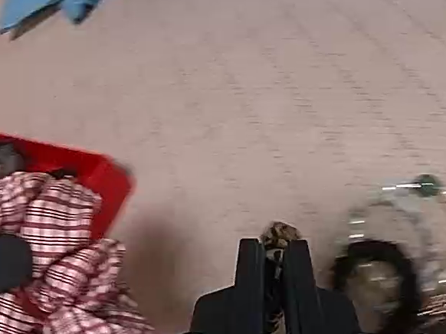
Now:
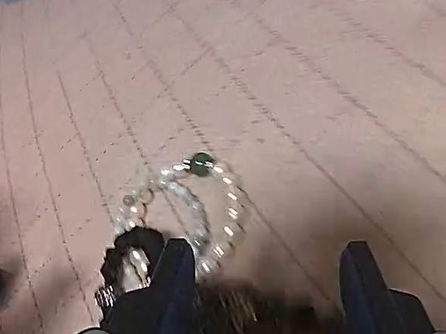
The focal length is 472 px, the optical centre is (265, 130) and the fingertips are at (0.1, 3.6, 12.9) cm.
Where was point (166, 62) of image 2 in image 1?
[366, 80]
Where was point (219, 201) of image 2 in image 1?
out of view
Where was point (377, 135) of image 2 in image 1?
out of view
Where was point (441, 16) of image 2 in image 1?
out of view
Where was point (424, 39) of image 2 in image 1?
out of view
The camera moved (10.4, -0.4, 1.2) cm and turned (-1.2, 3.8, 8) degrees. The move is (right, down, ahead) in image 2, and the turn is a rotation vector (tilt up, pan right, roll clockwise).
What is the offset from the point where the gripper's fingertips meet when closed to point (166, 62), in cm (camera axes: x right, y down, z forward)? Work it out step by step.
In image 1: (366, 80)
Lens distortion: small
Corrected for the turn = (366, 80) rotated by (1.2, -3.8, -8) degrees = (325, 59)
Parallax in x = 325 - 166 = 159 px
Pixels from centre = 325 - 265 = 60 px
Depth = (focal length × move right - pixels from centre × move ahead) / parallax = (472 × 10.4 - 60 × 1.2) / 159 = (4908.8 - 72) / 159 = 4836.8 / 159 = 30.4 cm
Right of the camera ≈ -6.5 cm
Down from the camera ≈ -4.5 cm
From the fingertips = (right, down, depth) - fingertips = (-6.5, -4.5, 30.4) - (0.1, 3.6, 12.9) = (-6.6, -8.1, 17.5) cm
Between the fingers? no
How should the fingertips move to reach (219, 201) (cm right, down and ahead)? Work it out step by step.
In image 1: out of view, so can't triangulate
Depth ≈ 21.9 cm
Right of the camera = (x - centre x) × depth / focal length = (219 - 265) × 21.9 / 472 = -2.1 cm
Down from the camera = (y - centre y) × depth / focal length = (201 - 130) × 21.9 / 472 = 3.3 cm
From the fingertips = (right, down, depth) - fingertips = (-2.1, 3.3, 21.9) - (0.1, 3.6, 12.9) = (-2.2, -0.3, 9.0) cm
Between the fingers? no
